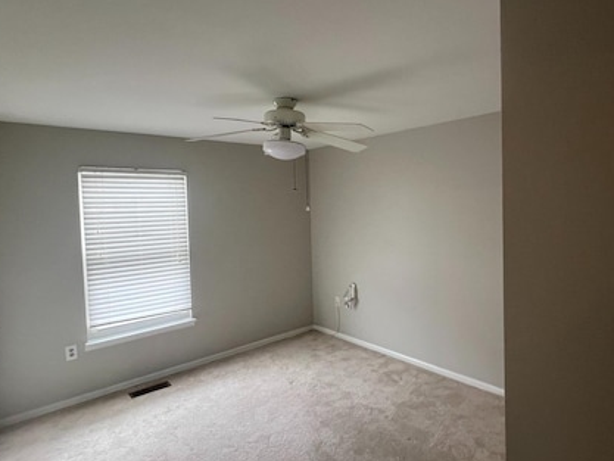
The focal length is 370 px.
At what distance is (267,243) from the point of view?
4.49 meters

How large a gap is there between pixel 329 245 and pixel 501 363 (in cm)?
229

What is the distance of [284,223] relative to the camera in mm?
4638

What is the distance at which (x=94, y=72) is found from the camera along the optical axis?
2.04 meters

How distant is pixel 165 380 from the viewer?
3.69 metres

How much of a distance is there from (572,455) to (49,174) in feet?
12.2

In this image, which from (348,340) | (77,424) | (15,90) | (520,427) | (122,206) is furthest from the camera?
(348,340)

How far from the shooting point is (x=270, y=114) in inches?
94.1

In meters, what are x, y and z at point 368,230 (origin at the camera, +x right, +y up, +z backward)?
(0.72, 0.00, -4.14)

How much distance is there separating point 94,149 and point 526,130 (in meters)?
3.47

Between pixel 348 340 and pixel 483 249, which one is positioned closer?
pixel 483 249

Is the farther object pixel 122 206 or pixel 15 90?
pixel 122 206

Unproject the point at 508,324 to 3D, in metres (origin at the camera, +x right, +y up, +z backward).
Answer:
(0.56, -0.26, -0.99)

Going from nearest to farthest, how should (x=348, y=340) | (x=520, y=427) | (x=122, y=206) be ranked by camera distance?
(x=520, y=427)
(x=122, y=206)
(x=348, y=340)

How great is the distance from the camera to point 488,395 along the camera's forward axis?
10.2 ft

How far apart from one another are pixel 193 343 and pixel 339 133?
8.60 ft

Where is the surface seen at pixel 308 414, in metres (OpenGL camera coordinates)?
(0.03, -1.43, -2.96)

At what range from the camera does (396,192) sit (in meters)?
3.82

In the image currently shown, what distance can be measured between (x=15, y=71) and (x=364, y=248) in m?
3.25

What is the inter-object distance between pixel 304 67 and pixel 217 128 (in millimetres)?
1702

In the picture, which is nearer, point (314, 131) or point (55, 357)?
point (314, 131)

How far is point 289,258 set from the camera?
469cm

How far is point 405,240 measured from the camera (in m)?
3.79
